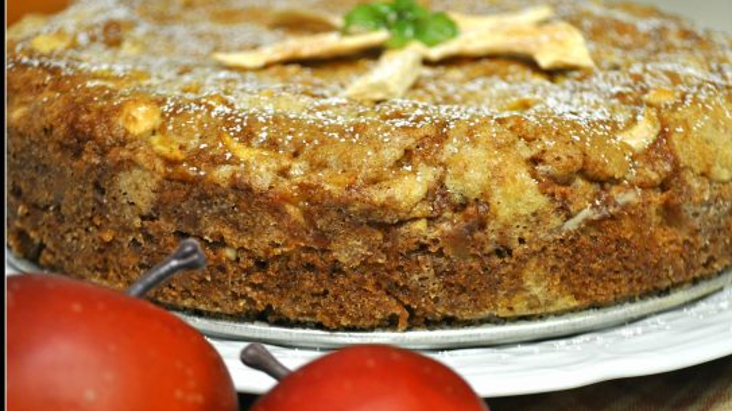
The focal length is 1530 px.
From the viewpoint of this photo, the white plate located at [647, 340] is 46.6cm away.
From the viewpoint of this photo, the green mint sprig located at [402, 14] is 56.1cm away.
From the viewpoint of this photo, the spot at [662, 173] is 47.6cm away.
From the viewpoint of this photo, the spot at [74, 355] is 35.4cm away.
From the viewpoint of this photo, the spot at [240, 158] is 45.9cm away.
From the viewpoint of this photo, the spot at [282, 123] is 46.9cm away.
